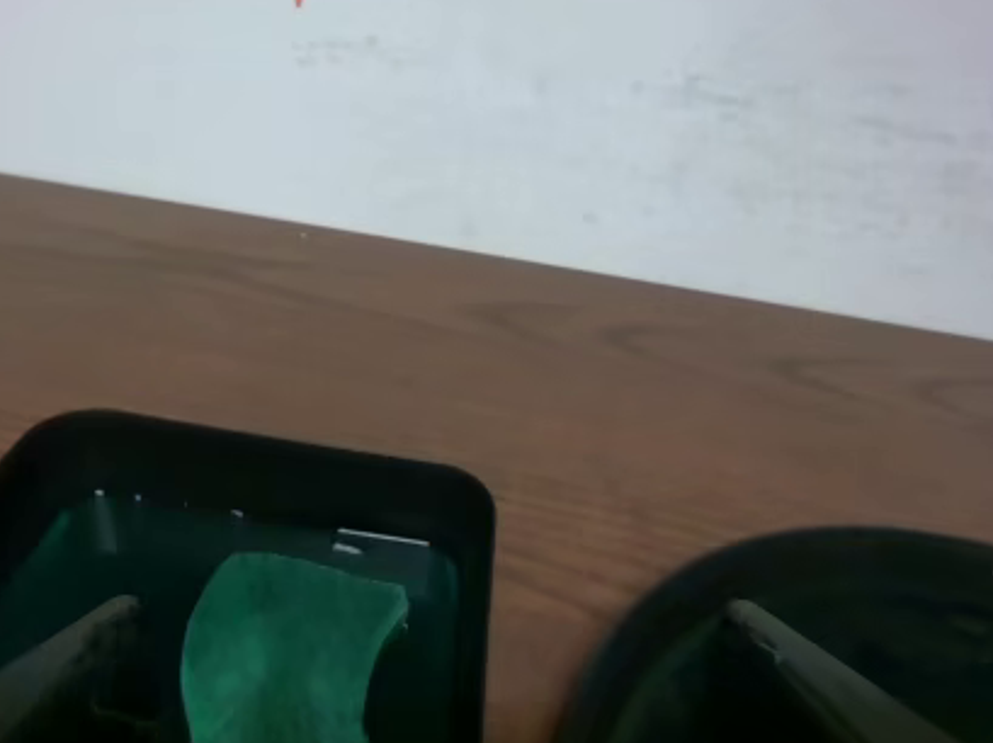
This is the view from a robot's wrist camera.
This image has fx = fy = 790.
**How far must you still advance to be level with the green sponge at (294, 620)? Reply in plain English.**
Moving straight along its axis, the tool tip reaches the level of the green sponge at (294, 620) after 13.1 cm.

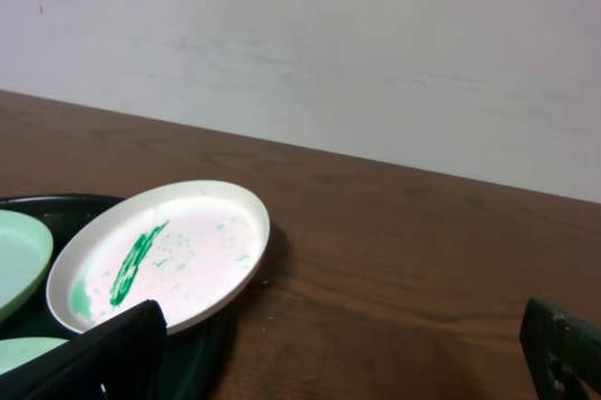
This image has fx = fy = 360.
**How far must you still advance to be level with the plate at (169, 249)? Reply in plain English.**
Moving straight along its axis, the tool tip reaches the level of the plate at (169, 249) after 21.0 cm.

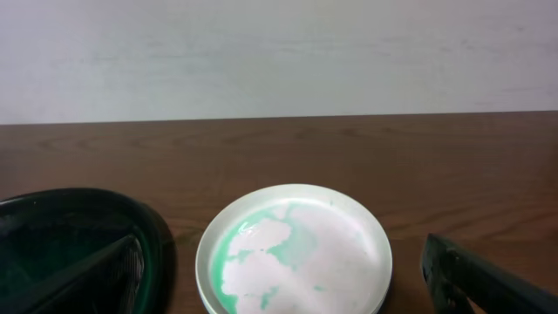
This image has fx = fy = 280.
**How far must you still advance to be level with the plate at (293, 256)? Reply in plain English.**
Moving straight along its axis, the tool tip reaches the level of the plate at (293, 256) after 14.8 cm.

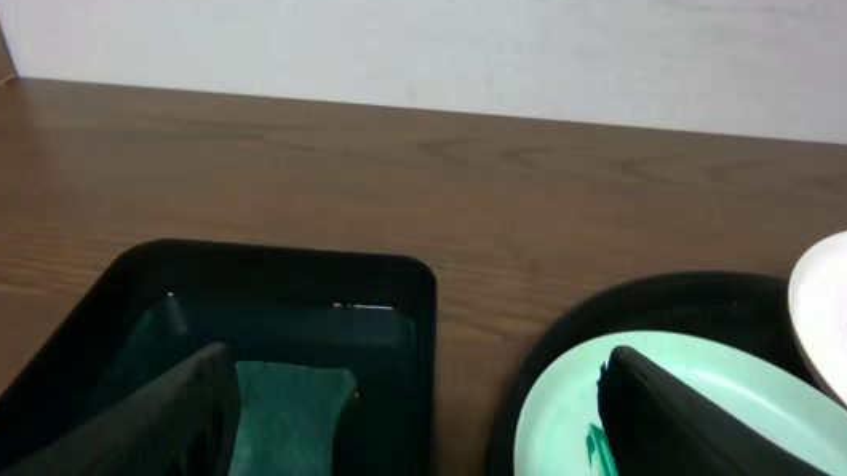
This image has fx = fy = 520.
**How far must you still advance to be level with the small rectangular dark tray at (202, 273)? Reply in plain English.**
Moving straight along its axis, the tool tip reaches the level of the small rectangular dark tray at (202, 273) after 19.5 cm.

